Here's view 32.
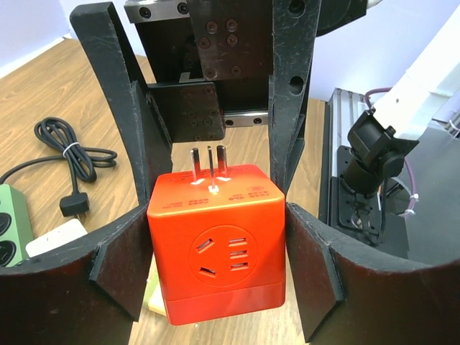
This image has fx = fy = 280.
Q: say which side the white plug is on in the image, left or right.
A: Left
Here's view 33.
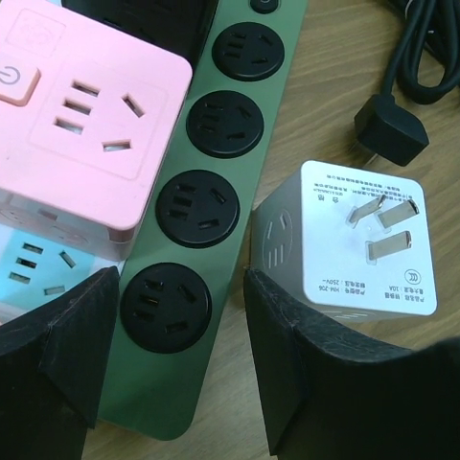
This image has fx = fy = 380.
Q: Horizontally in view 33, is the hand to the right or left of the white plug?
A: Left
